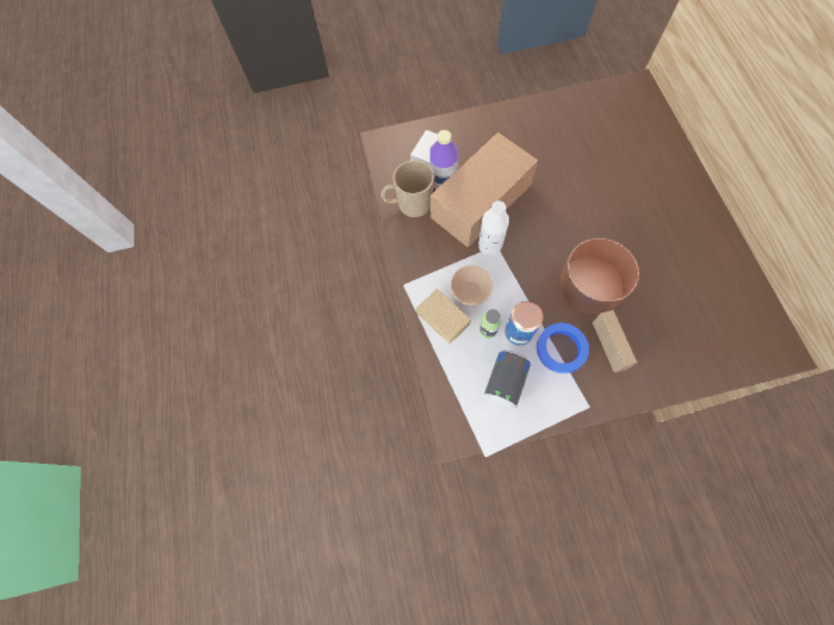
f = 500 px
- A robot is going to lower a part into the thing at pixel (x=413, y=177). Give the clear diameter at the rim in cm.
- around 9 centimetres
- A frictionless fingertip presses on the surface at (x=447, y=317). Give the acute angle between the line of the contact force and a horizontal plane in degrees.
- around 90 degrees
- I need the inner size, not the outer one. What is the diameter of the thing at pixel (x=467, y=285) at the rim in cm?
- around 10 centimetres
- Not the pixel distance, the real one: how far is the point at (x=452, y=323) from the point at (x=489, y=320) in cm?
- around 10 centimetres
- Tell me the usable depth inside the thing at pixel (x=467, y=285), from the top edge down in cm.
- around 4 centimetres
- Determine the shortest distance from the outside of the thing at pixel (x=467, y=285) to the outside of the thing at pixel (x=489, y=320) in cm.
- around 3 centimetres
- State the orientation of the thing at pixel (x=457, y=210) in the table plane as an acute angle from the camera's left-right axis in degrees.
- around 47 degrees
